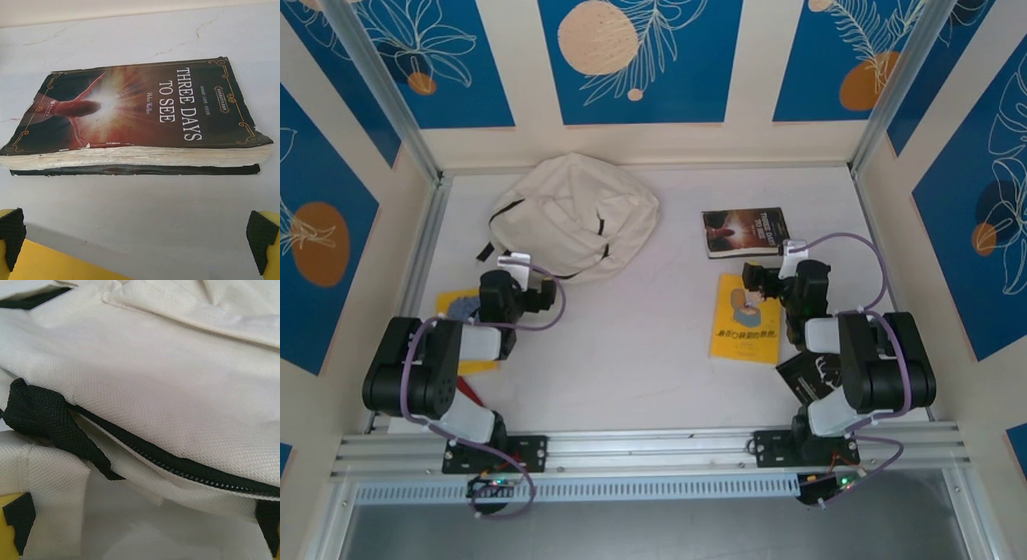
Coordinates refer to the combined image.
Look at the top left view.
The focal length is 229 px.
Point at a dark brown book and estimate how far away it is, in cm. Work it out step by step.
Location: (139, 117)
Endpoints: (23, 116), (250, 115)
Size in pixels = √((250 - 23)² + (116 - 115)²) = 227 px
Actual size ≈ 20.9 cm
Depth = focal length × actual size / size in pixels = 229 × 20.9 / 227 = 21.1 cm
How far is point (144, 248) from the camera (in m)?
0.15
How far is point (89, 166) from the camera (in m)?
0.19
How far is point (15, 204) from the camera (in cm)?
18.4
